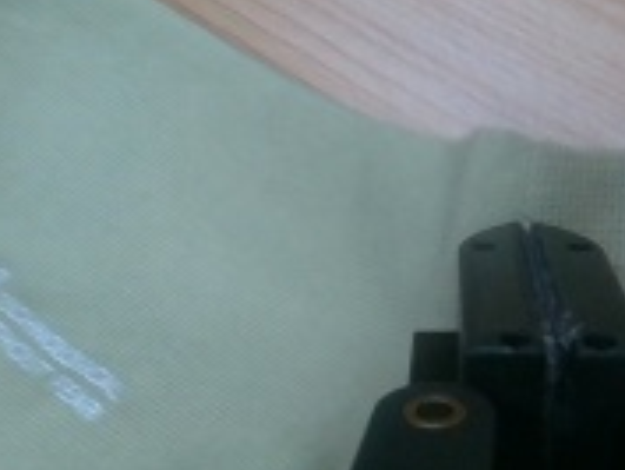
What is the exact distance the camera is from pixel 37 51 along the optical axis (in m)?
0.154

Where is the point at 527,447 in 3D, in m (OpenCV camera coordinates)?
(0.022, 0.022, 0.075)

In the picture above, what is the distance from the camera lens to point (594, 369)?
7.1cm

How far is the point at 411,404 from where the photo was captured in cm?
7.3

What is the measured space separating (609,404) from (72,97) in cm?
11.2

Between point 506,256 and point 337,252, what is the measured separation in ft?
0.129

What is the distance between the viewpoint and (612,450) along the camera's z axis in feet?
0.239

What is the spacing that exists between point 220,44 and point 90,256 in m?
0.044

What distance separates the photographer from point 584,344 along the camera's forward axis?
7.2 cm

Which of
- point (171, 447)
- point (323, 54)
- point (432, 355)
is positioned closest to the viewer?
point (432, 355)

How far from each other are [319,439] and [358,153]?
48 millimetres

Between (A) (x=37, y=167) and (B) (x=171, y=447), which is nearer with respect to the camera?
(B) (x=171, y=447)

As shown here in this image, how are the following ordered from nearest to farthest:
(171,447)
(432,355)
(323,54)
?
(432,355) < (171,447) < (323,54)

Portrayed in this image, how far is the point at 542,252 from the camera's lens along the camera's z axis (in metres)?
0.089

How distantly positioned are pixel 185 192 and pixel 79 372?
3.3 centimetres

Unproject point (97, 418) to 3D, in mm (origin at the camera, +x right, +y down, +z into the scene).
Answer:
(-32, 28, 123)

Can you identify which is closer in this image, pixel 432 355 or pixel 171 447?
pixel 432 355

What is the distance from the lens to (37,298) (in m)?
0.134

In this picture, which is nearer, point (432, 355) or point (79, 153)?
point (432, 355)

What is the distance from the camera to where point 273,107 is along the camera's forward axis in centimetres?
13.7

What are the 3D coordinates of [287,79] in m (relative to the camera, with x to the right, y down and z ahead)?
(-0.004, -0.027, 0.139)

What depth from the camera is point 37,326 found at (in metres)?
0.132
